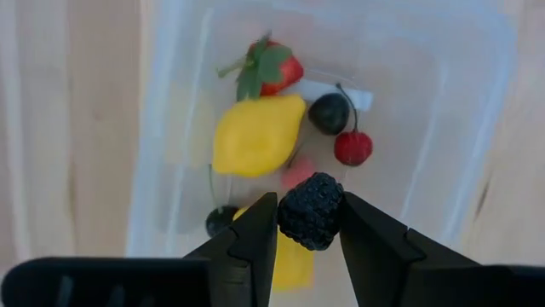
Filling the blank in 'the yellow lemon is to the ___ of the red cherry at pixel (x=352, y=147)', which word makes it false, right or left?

right

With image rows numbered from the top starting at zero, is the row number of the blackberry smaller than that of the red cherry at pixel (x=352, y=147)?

no

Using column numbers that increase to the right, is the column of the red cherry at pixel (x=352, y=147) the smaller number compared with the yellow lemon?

no

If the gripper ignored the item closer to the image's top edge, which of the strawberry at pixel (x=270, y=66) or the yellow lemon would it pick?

the yellow lemon

